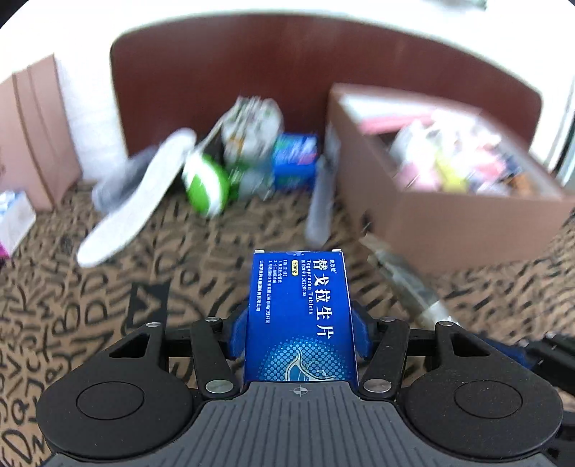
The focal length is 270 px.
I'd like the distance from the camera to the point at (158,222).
29.5cm
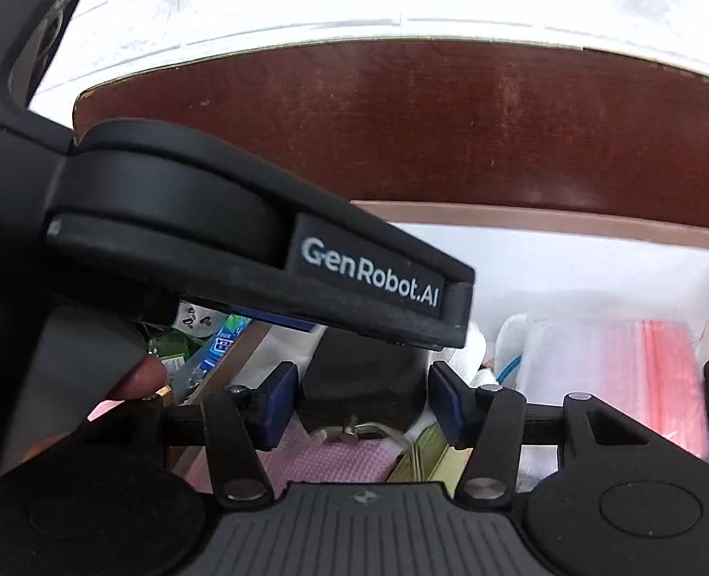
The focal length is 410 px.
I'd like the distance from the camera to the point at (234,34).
30.4cm
